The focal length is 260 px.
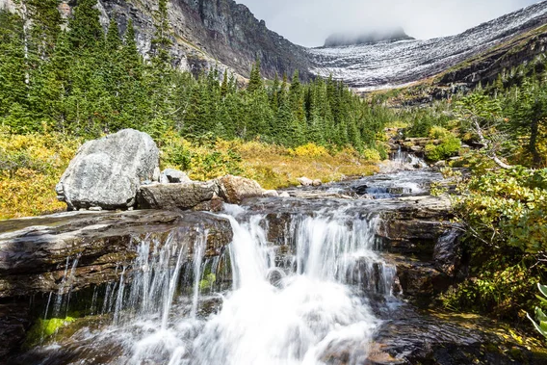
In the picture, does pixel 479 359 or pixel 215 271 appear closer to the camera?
pixel 479 359

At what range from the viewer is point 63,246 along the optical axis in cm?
568

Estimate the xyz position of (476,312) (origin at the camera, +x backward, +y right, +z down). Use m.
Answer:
(-5.57, 4.26, 2.73)

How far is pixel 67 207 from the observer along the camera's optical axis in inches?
403

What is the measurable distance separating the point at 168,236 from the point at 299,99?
56201mm

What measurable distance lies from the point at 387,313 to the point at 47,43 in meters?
41.2

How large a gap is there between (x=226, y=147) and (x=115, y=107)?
38.5 feet

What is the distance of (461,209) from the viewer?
6408 millimetres

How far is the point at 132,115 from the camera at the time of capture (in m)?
22.6

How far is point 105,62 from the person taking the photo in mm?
29402

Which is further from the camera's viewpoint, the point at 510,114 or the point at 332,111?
the point at 332,111

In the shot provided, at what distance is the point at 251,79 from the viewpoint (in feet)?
211

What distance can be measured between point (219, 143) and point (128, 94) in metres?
10.8

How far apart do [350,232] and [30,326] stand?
9003mm

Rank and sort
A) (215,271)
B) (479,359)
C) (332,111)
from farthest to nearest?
(332,111) > (215,271) > (479,359)

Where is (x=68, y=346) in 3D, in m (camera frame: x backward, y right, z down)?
(-5.54, -4.44, 3.55)

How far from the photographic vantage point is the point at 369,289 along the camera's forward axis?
7546 mm

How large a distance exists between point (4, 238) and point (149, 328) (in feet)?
13.1

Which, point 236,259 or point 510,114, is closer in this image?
point 236,259

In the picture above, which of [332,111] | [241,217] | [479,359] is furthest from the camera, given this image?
[332,111]

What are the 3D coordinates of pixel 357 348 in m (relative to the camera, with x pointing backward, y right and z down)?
(-4.99, 1.60, 3.15)

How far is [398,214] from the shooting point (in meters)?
9.04

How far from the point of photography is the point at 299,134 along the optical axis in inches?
1719
